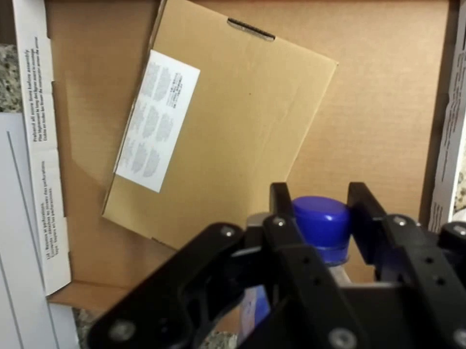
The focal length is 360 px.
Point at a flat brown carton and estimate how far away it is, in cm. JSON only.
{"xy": [235, 111], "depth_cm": 32.3}
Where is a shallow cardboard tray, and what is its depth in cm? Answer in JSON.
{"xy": [381, 111], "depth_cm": 32.6}
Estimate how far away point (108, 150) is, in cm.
38.3
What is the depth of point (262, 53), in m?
0.31
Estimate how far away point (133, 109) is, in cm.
34.0
